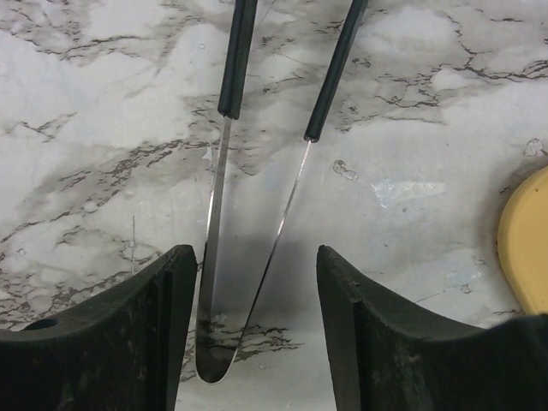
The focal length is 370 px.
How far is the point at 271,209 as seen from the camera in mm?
168

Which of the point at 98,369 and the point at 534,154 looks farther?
the point at 534,154

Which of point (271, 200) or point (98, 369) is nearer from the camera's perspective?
point (98, 369)

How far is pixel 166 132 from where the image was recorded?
0.551ft

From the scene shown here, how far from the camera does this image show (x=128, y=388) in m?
0.078

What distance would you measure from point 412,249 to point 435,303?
0.027 m

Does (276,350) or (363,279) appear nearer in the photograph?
(363,279)

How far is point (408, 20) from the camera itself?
6.51 inches

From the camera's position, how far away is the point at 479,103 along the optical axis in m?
0.166

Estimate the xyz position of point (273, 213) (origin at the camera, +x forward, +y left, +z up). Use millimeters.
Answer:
(169, 0, -4)

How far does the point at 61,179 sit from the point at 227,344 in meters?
0.108

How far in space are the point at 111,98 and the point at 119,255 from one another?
7.2cm

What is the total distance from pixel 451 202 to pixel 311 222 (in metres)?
0.064

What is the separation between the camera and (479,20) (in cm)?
16.5

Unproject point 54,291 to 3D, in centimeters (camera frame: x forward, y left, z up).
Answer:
(17.1, 10.3, -4.0)

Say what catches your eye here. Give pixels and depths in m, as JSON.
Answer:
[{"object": "marble worktop", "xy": [56, 128], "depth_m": 0.168}]

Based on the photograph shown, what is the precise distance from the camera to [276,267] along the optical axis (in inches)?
6.66

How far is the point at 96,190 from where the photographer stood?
6.66 inches
